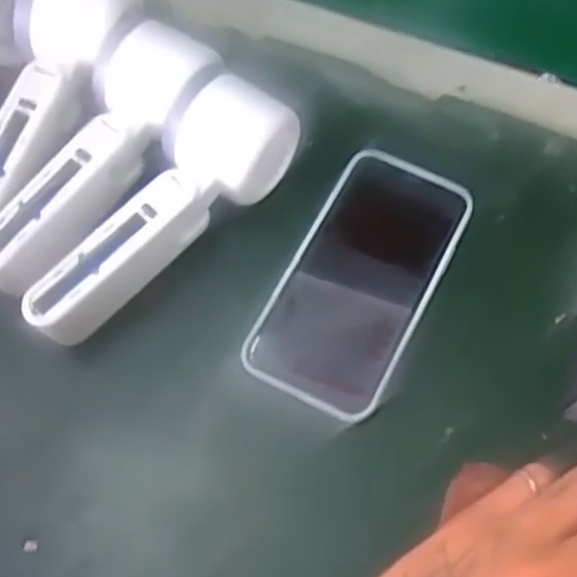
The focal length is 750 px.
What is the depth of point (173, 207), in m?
0.355
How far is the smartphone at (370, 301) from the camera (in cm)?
39.7
